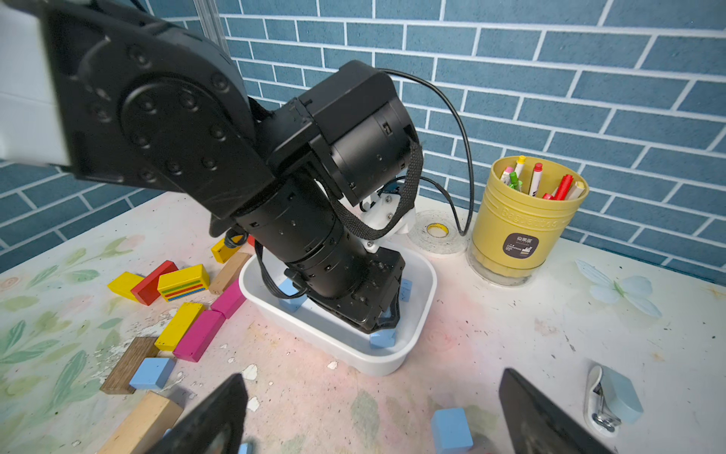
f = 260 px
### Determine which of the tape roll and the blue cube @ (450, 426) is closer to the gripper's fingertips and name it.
the blue cube

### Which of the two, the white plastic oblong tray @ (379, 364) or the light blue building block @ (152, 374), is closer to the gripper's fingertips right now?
the white plastic oblong tray

